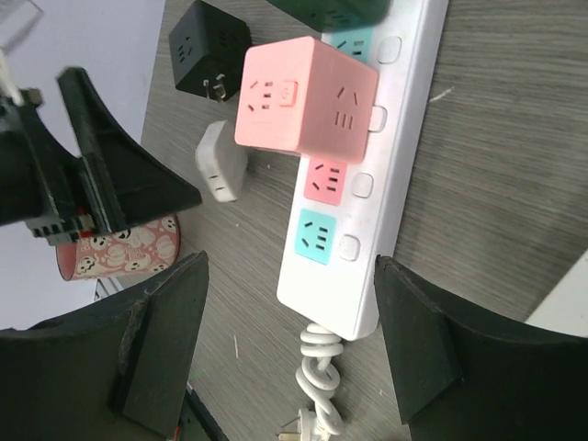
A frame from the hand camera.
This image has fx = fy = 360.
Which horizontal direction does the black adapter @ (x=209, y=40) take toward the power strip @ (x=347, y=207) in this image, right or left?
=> right
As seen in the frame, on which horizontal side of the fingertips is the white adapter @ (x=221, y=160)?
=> left
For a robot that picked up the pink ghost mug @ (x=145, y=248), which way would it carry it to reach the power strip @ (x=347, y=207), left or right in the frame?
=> right
